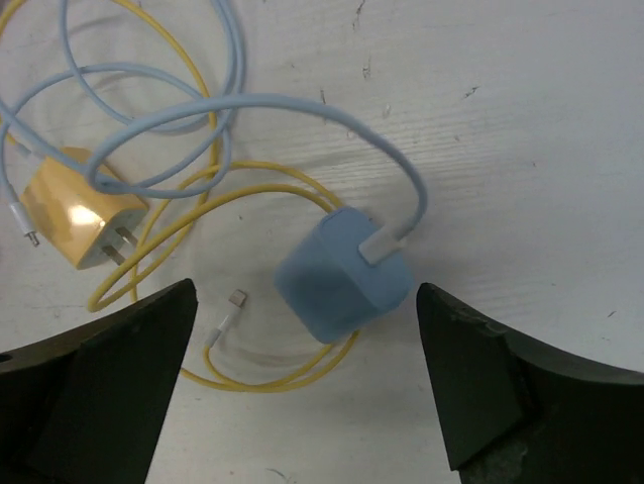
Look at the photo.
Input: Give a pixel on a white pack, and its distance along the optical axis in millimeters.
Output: white pack not visible
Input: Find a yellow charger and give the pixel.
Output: (x=81, y=216)
